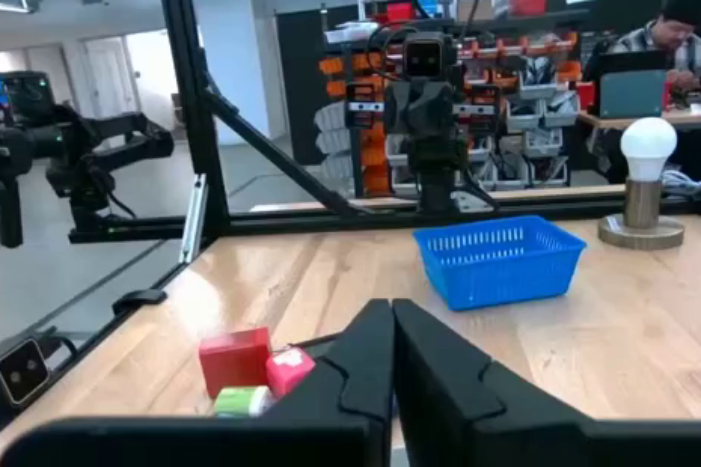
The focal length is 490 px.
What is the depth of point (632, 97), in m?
1.941
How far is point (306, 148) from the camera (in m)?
3.813
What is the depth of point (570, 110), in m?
2.007
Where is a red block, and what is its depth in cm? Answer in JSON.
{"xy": [234, 353], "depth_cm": 38.5}
